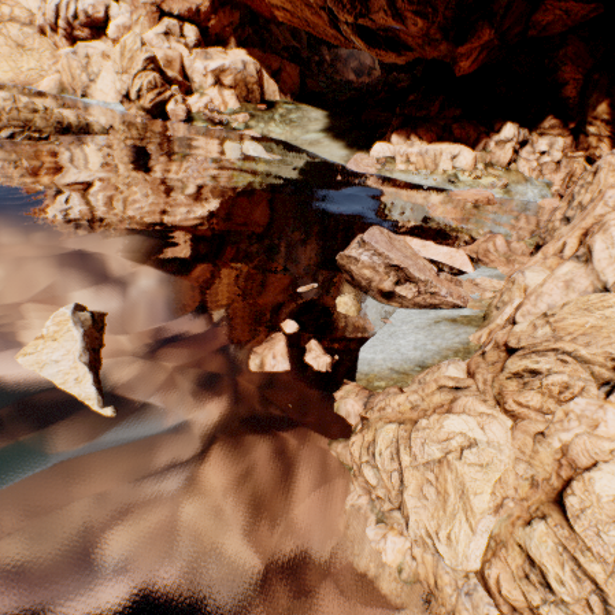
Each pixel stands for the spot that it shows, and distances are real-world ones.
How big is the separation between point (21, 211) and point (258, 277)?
10910 mm

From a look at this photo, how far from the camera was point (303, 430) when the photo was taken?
990 cm

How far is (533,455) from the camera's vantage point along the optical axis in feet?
22.4

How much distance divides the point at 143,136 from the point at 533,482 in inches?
1674

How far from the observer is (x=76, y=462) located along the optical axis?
8726 millimetres

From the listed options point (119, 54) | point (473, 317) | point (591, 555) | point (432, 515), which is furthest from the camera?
point (119, 54)

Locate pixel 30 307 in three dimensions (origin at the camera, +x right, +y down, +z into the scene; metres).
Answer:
(-7.65, -0.03, 13.26)

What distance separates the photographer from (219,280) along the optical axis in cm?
1628

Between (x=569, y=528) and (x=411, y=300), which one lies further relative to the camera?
(x=411, y=300)

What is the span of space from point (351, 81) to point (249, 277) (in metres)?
71.4

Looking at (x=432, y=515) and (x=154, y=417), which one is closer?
(x=432, y=515)

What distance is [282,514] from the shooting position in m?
8.08

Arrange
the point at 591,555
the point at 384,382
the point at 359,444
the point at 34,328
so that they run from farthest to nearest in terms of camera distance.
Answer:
1. the point at 34,328
2. the point at 384,382
3. the point at 359,444
4. the point at 591,555

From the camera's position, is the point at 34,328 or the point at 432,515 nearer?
the point at 432,515

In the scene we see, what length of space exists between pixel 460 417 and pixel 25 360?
9.87 m

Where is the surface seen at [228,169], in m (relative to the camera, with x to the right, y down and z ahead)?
(-5.78, -10.47, 33.51)

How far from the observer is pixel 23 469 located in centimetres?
851

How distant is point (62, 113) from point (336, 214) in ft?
85.1

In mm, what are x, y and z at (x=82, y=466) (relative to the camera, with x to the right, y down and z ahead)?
(-4037, 2890, 8664)

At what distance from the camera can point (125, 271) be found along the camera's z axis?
1600cm

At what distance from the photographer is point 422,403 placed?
8.26 metres

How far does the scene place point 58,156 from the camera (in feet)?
96.4

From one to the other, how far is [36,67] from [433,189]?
57.7 metres
